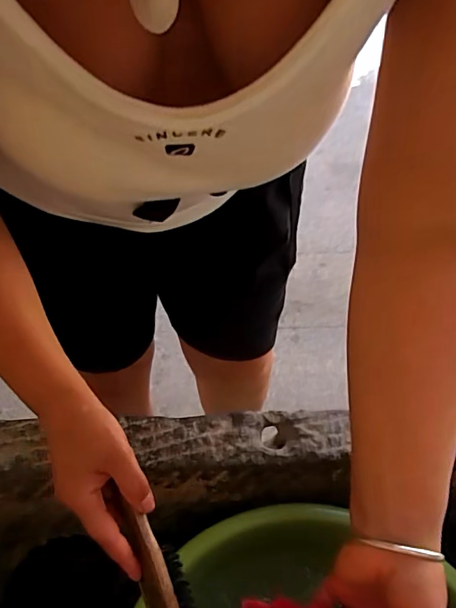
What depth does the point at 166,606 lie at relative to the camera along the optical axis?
1.035ft

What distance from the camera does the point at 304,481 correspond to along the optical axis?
1.567 feet

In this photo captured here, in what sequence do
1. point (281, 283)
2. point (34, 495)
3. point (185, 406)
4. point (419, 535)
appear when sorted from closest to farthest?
point (419, 535), point (34, 495), point (281, 283), point (185, 406)

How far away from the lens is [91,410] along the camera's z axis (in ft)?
1.148

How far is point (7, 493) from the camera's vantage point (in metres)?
0.448

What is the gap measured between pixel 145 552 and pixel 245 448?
6.27 inches

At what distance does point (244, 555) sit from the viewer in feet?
1.578

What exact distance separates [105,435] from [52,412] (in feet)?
0.156

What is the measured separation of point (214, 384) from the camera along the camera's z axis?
0.741 meters

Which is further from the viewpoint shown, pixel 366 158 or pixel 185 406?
pixel 185 406

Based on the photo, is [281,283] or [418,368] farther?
[281,283]

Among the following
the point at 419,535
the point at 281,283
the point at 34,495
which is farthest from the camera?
the point at 281,283

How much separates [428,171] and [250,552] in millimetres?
395

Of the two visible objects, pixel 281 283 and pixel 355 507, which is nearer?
pixel 355 507

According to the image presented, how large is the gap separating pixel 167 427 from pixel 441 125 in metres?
0.330

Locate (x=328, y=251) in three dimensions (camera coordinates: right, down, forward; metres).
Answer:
(0.301, -0.124, 1.585)

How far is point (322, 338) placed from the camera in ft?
4.471

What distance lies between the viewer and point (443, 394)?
1.091 feet

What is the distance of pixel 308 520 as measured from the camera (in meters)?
0.495

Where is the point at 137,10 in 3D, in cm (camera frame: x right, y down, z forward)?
(-3.8, -11.1, 22.4)

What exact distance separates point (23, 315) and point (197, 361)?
40.8cm

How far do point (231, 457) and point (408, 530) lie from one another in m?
0.186

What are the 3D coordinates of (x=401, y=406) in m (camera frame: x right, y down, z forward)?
(0.120, 0.078, 0.337)
